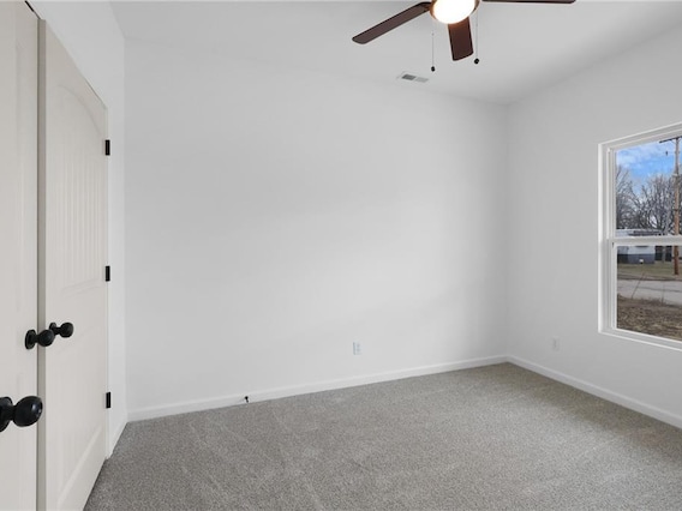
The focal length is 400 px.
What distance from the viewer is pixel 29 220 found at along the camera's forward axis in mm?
1438

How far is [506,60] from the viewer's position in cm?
323

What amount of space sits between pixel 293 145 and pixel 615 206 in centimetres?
279

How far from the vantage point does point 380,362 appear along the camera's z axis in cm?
373

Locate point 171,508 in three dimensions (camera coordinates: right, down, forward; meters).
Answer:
(-0.84, 1.25, 1.98)

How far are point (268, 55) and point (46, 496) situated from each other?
120 inches

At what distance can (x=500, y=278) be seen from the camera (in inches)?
167

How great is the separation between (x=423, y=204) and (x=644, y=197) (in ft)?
5.92

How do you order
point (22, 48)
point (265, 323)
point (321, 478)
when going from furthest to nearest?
point (265, 323) > point (321, 478) > point (22, 48)

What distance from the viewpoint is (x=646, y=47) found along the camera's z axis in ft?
9.51

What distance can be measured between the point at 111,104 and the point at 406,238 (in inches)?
101

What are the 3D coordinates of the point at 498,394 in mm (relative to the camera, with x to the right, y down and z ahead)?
(1356, 1189, 3356)

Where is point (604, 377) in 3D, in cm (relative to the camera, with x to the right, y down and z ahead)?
(221, 102, 325)

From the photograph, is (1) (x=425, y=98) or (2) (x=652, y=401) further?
(1) (x=425, y=98)

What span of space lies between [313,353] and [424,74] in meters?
2.67

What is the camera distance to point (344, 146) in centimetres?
358

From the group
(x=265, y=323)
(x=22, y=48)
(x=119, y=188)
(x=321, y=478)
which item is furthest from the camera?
(x=265, y=323)

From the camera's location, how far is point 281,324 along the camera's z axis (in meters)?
3.37

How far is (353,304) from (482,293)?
1485 millimetres

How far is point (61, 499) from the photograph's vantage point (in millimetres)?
1670

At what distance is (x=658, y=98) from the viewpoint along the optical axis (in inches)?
112

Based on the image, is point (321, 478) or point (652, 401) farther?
point (652, 401)

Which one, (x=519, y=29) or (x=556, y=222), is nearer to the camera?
(x=519, y=29)
